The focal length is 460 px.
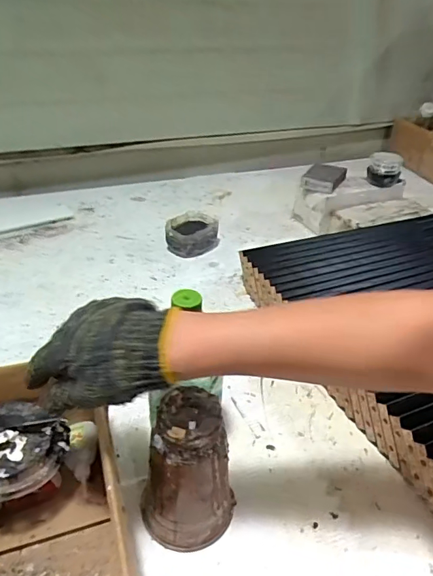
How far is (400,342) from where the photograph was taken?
318 mm

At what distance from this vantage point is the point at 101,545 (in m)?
0.436

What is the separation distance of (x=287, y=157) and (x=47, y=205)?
770mm

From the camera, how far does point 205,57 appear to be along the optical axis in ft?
3.811

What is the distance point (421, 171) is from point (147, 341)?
1.283m

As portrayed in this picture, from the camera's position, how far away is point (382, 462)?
0.538 metres

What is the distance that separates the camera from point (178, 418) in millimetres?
384

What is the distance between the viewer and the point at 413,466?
49.6 centimetres

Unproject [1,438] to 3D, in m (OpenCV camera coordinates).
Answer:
(-0.194, 0.136, 0.413)

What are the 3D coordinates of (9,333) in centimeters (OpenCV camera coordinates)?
(-31.2, 6.8, 68.9)

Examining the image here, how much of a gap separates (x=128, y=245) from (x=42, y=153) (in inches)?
15.27

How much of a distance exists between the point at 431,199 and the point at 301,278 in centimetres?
69.1

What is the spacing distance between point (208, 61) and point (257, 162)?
13.31 inches

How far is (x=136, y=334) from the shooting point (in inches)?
12.93

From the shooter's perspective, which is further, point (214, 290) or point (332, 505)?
point (214, 290)

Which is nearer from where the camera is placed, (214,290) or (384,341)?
(384,341)

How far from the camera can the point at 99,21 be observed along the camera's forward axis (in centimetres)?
101.1

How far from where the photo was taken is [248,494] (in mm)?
498

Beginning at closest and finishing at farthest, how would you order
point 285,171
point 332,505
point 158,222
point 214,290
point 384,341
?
point 384,341
point 332,505
point 214,290
point 158,222
point 285,171

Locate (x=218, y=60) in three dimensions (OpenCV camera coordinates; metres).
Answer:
(0.006, -0.587, 1.177)

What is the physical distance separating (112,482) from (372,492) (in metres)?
0.299

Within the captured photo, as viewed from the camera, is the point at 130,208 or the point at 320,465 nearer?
the point at 320,465

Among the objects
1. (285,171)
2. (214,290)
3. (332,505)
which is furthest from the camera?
(285,171)
